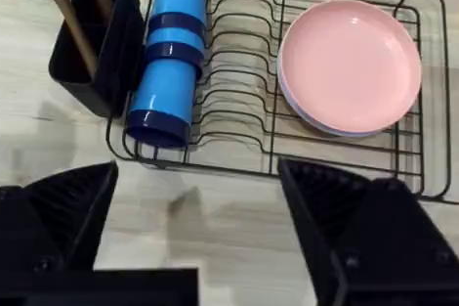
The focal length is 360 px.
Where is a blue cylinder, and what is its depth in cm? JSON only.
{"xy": [159, 121], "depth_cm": 38.9}
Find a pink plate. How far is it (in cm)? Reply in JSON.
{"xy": [348, 59], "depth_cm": 46.9}
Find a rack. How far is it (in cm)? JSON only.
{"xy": [250, 131], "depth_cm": 48.4}
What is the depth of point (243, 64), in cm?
50.8
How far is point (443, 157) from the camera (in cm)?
47.7
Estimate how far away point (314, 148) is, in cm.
47.8
